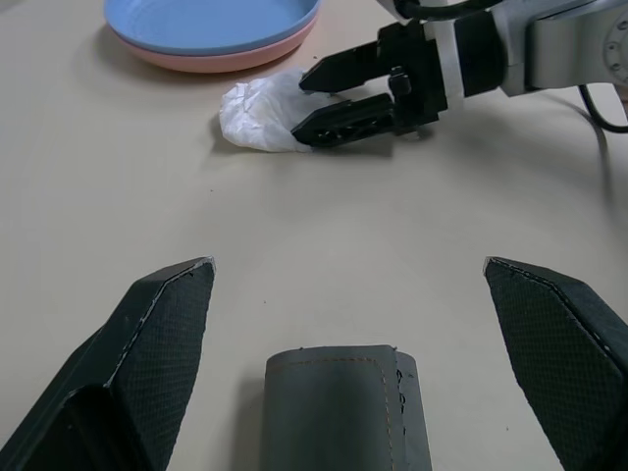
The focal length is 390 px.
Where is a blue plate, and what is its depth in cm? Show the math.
Pixel: (167, 26)
Opposite edges: (112, 27), (301, 27)
Span in pixels = 301 - 112 = 189 px
Physical span: about 16.5 cm
Depth = focal length * physical span / span in pixels = 390 * 16.5 / 189 = 34.0 cm
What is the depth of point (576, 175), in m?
0.259
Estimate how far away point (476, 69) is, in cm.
23.7
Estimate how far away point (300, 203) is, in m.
0.245
